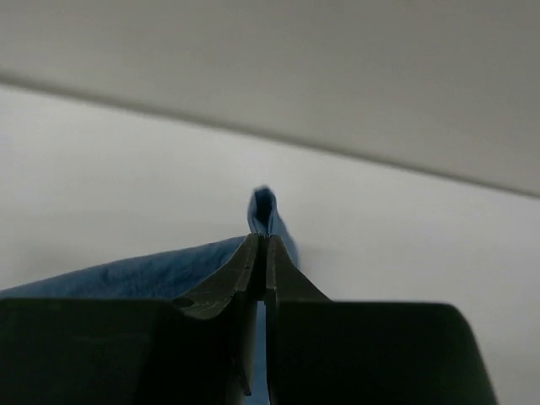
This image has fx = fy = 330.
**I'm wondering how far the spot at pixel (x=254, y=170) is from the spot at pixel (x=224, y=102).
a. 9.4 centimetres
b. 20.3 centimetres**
a

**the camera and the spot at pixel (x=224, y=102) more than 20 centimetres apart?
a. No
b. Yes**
b

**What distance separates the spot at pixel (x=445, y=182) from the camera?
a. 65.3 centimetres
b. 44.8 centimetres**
b

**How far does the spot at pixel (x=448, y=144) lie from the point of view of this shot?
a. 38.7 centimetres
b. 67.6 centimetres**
a

